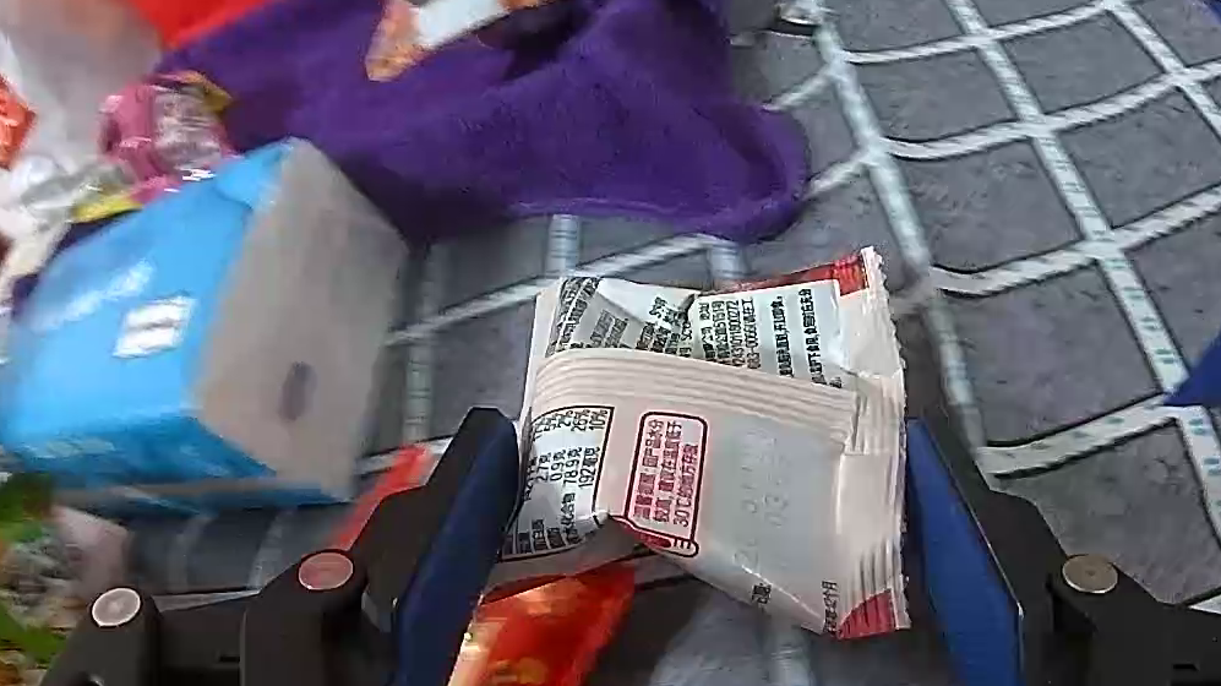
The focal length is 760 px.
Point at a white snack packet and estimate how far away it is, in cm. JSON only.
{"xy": [731, 428], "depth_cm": 10.5}
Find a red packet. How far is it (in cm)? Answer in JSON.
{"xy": [535, 685], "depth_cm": 10.9}
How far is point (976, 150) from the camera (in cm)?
16.7
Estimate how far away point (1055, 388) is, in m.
0.12
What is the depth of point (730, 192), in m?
0.18
